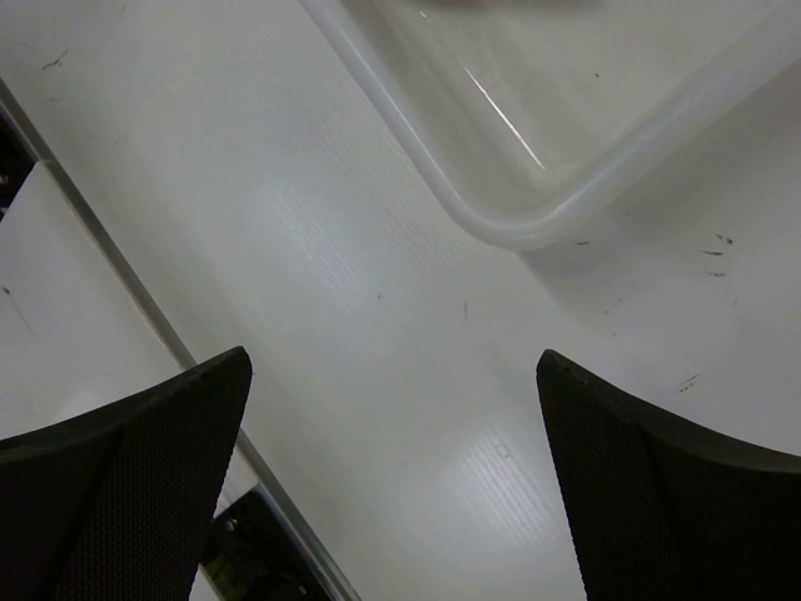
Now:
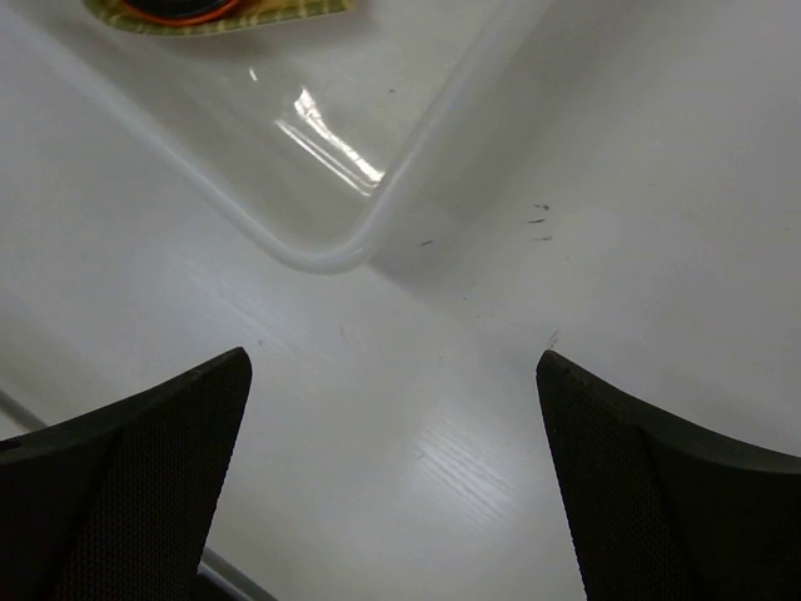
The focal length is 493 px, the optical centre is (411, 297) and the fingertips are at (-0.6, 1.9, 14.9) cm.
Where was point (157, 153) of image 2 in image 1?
[363, 76]
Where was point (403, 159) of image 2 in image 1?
[611, 159]
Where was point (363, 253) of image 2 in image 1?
[536, 239]
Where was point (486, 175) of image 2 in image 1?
[672, 191]
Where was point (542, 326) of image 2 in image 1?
[682, 365]
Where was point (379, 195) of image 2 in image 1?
[575, 189]
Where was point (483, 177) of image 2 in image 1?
[669, 191]
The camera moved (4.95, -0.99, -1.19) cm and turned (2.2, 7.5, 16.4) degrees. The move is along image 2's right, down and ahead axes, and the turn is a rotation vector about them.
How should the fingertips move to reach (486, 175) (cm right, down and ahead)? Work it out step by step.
In image 1: (672, 191)
Lens distortion: small
Corrected for the turn = (672, 191) rotated by (-2.2, -7.5, -16.4) degrees = (559, 159)
Parallax in x = 559 − 486 = 73 px
Pixels from centre = 559 − 411 = 148 px
Depth = (focal length × move right − pixels from centre × move ahead) ÷ parallax = (493 × 4.95 − 148 × (-1.19)) ÷ 73 = (2440.35 − (-176.12)) ÷ 73 = 2616.47 ÷ 73 = 35.8 cm
Right of the camera = (x − centre x) × depth ÷ focal length = (486 − 411) × 35.8 ÷ 493 = 5.4 cm
Down from the camera = (y − centre y) × depth ÷ focal length = (175 − 297) × 35.8 ÷ 493 = -8.9 cm
From the fingertips = (right, down, depth) − fingertips = (5.4, -8.9, 35.8) − (-0.6, 1.9, 14.9) = (6.0, -10.8, 20.9) cm
Would closing now pinch that exact spot? no
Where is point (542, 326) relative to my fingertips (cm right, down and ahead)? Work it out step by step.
In image 1: (682, 365)
Lens distortion: small
Corrected for the turn = (682, 365) rotated by (-2.2, -7.5, -16.4) degrees = (615, 313)
Parallax in x = 615 − 542 = 73 px
Pixels from centre = 615 − 411 = 204 px
Depth = (focal length × move right − pixels from centre × move ahead) ÷ parallax = (493 × 4.95 − 204 × (-1.19)) ÷ 73 = (2440.35 − (-242.76)) ÷ 73 = 2683.11 ÷ 73 = 36.8 cm
Right of the camera = (x − centre x) × depth ÷ focal length = (542 − 411) × 36.8 ÷ 493 = 9.8 cm
Down from the camera = (y − centre y) × depth ÷ focal length = (326 − 297) × 36.8 ÷ 493 = 2.2 cm
From the fingertips = (right, down, depth) − fingertips = (9.8, 2.2, 36.8) − (-0.6, 1.9, 14.9) = (10.4, 0.3, 21.9) cm
Would closing now pinch that exact spot? no
